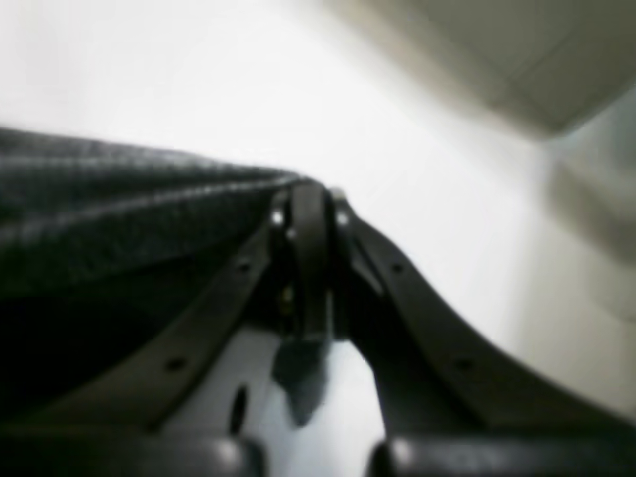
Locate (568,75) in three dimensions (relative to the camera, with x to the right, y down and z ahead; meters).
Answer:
(0.289, -0.188, 0.411)

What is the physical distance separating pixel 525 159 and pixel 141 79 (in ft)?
1.26

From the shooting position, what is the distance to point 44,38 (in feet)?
0.77

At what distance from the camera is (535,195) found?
38.2 centimetres

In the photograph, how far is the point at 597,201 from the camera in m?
0.43

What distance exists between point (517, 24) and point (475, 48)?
47mm

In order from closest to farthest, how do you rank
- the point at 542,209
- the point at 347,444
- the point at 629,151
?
1. the point at 347,444
2. the point at 542,209
3. the point at 629,151

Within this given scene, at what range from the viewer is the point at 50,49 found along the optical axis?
0.23 m

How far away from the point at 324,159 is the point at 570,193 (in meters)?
0.31

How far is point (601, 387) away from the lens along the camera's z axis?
306 mm

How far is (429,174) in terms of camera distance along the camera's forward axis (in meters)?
0.33

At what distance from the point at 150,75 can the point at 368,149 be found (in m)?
0.17

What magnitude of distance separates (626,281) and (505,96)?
249 millimetres

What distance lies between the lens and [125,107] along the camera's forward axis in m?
0.23

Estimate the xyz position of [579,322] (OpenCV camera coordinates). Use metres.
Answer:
(0.241, 0.078, 0.328)

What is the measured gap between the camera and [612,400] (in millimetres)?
304

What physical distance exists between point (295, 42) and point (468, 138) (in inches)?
7.77

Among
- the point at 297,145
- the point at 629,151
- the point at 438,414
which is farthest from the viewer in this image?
the point at 629,151

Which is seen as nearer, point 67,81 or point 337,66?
point 67,81

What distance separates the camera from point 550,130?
1.477ft

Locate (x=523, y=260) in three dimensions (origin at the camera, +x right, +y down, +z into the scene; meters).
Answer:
(0.191, 0.021, 0.333)

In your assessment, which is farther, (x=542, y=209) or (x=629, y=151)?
(x=629, y=151)
